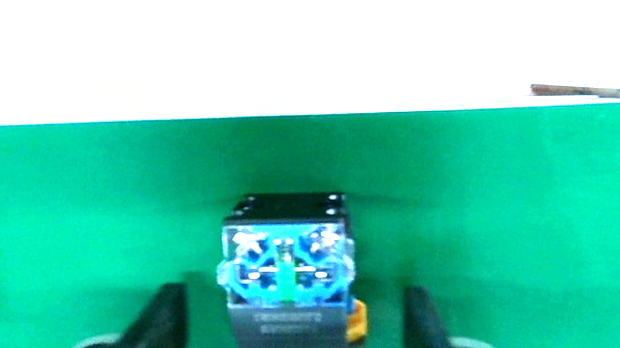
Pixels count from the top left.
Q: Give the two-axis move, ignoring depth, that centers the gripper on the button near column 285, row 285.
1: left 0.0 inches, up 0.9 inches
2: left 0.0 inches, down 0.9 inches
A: 1
